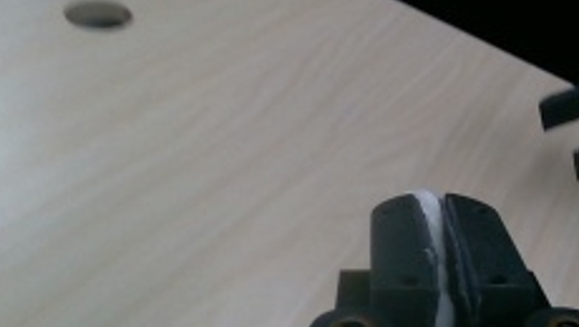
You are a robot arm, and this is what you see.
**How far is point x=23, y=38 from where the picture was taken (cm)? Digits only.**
43.6

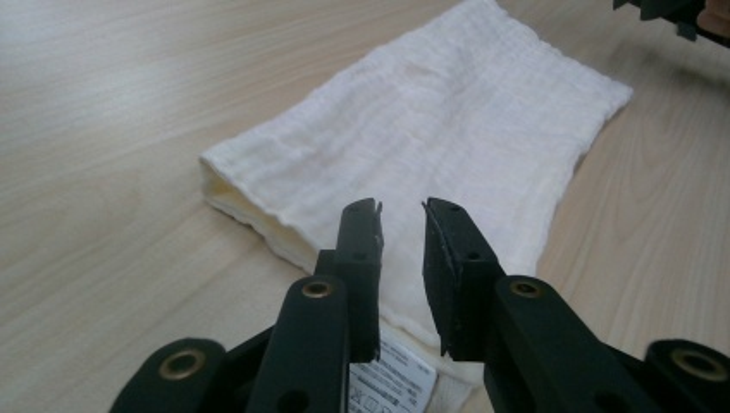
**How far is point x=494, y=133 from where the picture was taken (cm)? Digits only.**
22.3

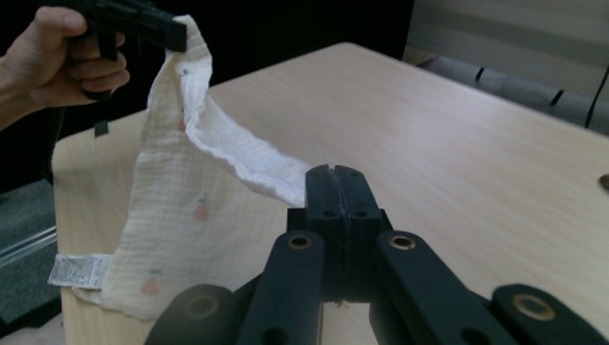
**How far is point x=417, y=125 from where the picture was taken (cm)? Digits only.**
44.0

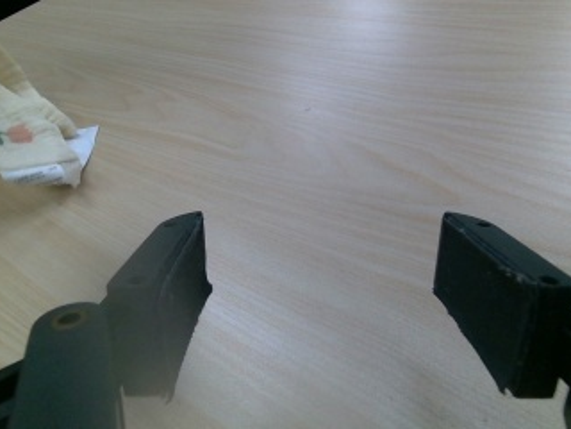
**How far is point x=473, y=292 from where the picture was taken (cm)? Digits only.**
8.3

